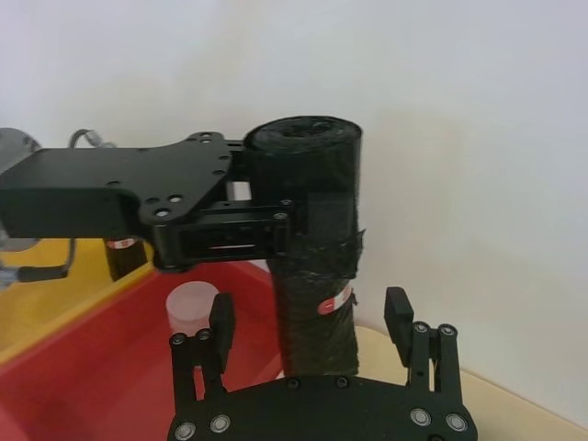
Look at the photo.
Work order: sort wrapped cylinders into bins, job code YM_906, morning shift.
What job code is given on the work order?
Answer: The job code is YM_906.
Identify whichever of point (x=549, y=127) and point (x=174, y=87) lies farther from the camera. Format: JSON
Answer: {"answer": "point (x=174, y=87)"}
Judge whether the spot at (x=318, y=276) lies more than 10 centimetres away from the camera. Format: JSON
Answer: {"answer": true}
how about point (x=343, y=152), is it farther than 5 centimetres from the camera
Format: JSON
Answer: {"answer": true}
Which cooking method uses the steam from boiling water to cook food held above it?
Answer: Steaming
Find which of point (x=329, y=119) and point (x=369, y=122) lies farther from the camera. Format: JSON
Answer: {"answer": "point (x=369, y=122)"}
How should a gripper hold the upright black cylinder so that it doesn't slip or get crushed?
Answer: Firmly but gently around its sides
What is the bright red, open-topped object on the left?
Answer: A bin
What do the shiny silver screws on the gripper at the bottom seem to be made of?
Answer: Metal
